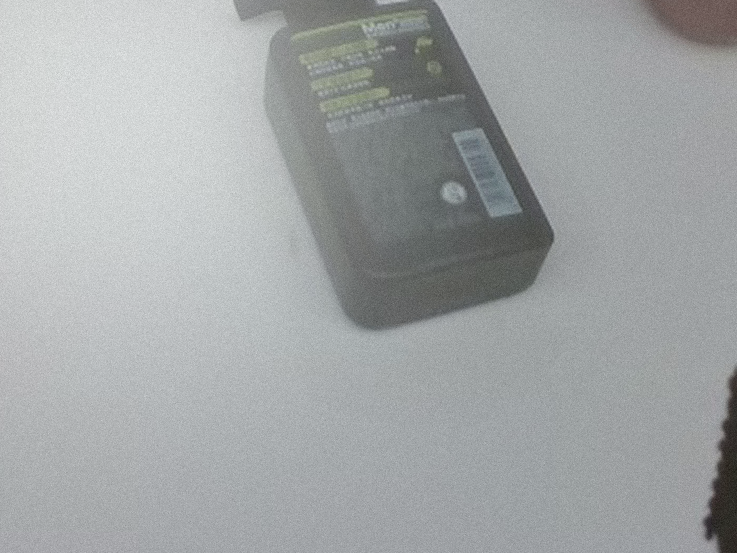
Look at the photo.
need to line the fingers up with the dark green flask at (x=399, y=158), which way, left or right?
right
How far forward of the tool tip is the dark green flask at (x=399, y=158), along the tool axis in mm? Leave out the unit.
254
